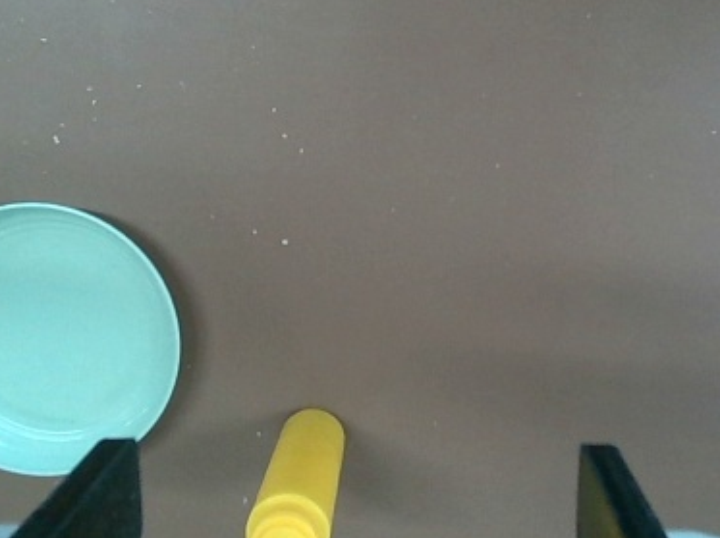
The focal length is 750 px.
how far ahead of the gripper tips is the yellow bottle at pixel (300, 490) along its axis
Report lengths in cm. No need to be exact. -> 25
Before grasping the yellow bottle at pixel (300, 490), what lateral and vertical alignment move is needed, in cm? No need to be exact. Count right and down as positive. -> [-5, 15]
